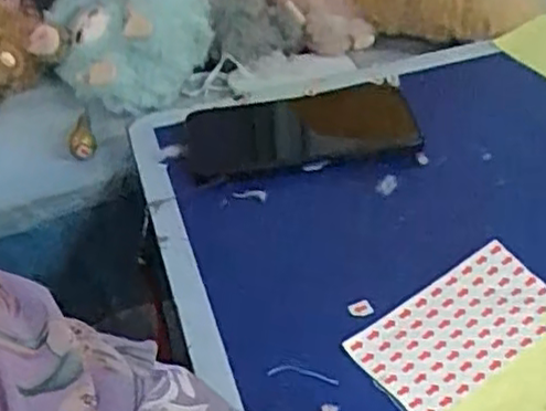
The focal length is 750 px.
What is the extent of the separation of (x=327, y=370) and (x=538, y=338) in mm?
117

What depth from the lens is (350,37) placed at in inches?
25.84

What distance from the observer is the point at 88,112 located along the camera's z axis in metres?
0.627

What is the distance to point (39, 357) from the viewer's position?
0.292 metres

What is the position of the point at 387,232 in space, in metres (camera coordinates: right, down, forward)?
(0.072, 0.017, 0.472)

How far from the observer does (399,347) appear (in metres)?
0.406

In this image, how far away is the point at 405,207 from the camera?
48.8 cm

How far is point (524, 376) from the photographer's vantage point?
0.388 meters

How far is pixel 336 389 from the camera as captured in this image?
1.281 ft

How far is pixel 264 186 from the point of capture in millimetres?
498

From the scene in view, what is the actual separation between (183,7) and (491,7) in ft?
1.011

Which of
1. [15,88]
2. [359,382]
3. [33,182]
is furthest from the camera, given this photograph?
[15,88]

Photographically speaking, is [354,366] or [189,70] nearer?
[354,366]

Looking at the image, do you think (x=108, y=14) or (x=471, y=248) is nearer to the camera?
(x=471, y=248)

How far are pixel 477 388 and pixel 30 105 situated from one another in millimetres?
432

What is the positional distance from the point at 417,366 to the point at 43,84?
0.410 metres

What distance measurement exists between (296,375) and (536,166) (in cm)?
23.3

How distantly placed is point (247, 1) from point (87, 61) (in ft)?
0.474

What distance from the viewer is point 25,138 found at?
23.98 inches

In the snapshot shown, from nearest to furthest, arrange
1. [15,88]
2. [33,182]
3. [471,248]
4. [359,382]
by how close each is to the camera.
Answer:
[359,382] → [471,248] → [33,182] → [15,88]

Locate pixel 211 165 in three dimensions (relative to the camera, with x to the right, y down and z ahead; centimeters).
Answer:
(-4.3, -2.8, 51.8)

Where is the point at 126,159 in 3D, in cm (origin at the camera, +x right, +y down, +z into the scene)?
(-11.0, -3.4, 56.0)

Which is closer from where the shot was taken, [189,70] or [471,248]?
[471,248]
